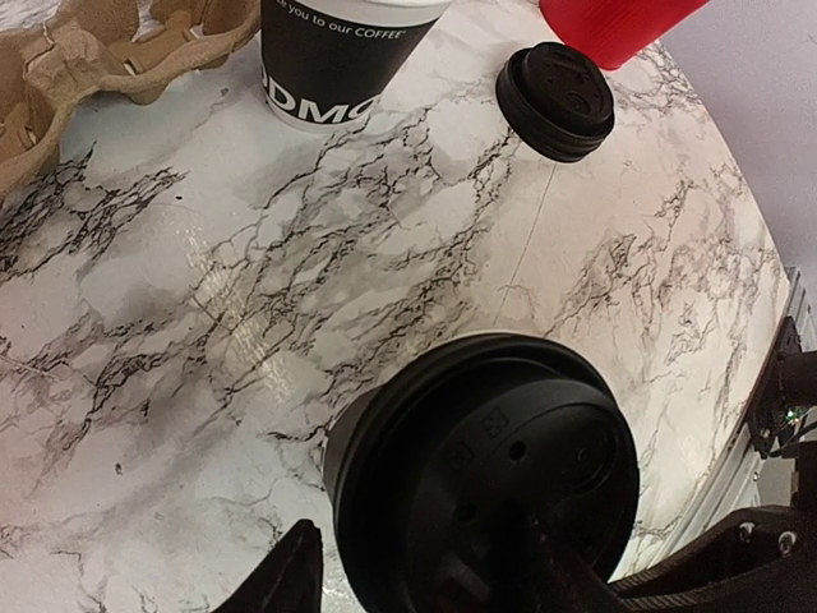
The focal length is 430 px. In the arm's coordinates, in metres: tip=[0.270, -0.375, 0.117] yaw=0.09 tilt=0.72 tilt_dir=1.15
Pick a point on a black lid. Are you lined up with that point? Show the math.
Black lid: pixel (554, 96)
Where the gripper would land if lowered straight down: (420, 539)
Gap right in the picture ≈ 0.128 m
Gap up in the picture ≈ 0.217 m
Picture right, in the arm's axes = (cos(yaw), sin(yaw)) = (cos(0.09), sin(0.09)) = (0.996, 0.090)
Picture up, in the arm's axes = (-sin(yaw), cos(yaw)) = (-0.090, 0.996)
Move = gap right × picture right + gap up × picture up = 0.128 × (0.996, 0.090) + 0.217 × (-0.090, 0.996) = (0.108, 0.228) m
Goal = tip + move = (0.270, -0.375) + (0.108, 0.228) = (0.378, -0.147) m
Distance to move = √(0.108² + 0.228²) = 0.252 m
Lined up (within 0.02 m)? 0.252 ≥ 0.02, so no
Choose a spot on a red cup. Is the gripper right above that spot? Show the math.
Red cup: pixel (608, 31)
Where the gripper would land if lowered straight down: (420, 539)
Gap right in the picture ≈ 0.210 m
Gap up in the picture ≈ 0.327 m
Picture right, in the arm's axes = (cos(yaw), sin(yaw)) = (cos(0.09), sin(0.09)) = (0.996, 0.090)
Picture up, in the arm's axes = (-sin(yaw), cos(yaw)) = (-0.090, 0.996)
Move = gap right × picture right + gap up × picture up = 0.210 × (0.996, 0.090) + 0.327 × (-0.090, 0.996) = (0.180, 0.345) m
Goal = tip + move = (0.270, -0.375) + (0.180, 0.345) = (0.450, -0.030) m
Distance to move = √(0.180² + 0.345²) = 0.389 m
Lined up (within 0.02 m)? 0.389 ≥ 0.02, so no
